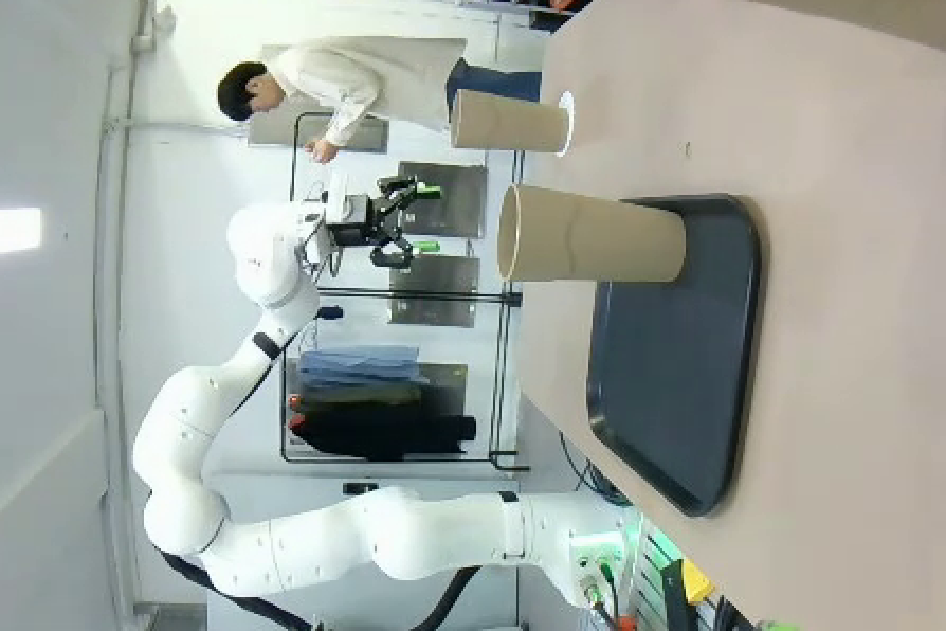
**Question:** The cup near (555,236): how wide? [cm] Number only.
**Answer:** 7.0

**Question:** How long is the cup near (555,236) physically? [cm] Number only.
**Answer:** 16.8

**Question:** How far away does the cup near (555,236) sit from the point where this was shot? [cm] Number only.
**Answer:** 62.3

